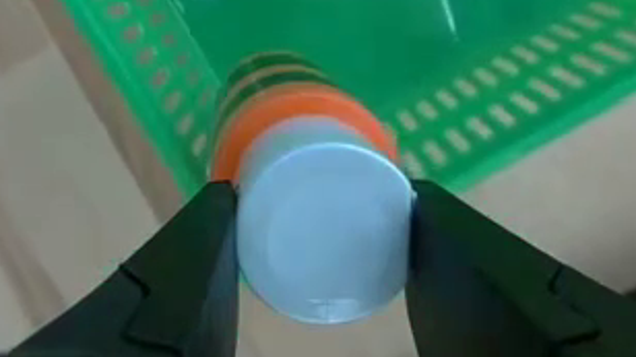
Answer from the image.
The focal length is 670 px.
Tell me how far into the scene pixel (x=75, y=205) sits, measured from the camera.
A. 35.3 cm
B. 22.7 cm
B.

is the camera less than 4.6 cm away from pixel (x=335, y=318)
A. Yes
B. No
B.

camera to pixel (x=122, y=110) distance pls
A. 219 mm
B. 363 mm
A.

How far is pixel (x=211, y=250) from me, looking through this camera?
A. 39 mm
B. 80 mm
B.

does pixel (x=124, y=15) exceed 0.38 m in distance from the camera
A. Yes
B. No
B.

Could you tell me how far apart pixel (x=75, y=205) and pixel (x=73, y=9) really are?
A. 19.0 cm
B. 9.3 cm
B.

